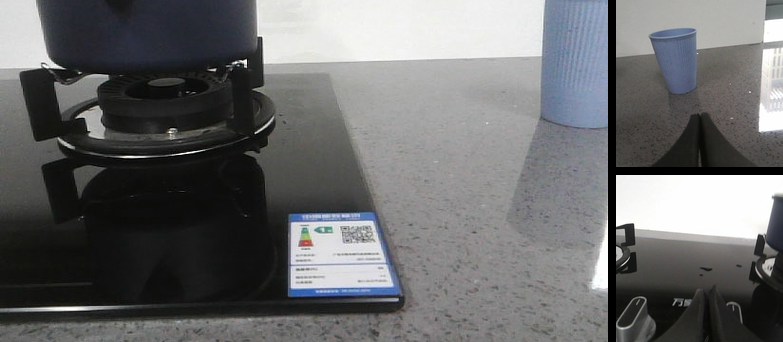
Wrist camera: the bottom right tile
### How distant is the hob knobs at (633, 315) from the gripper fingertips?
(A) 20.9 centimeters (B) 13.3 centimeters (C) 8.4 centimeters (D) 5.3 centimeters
C

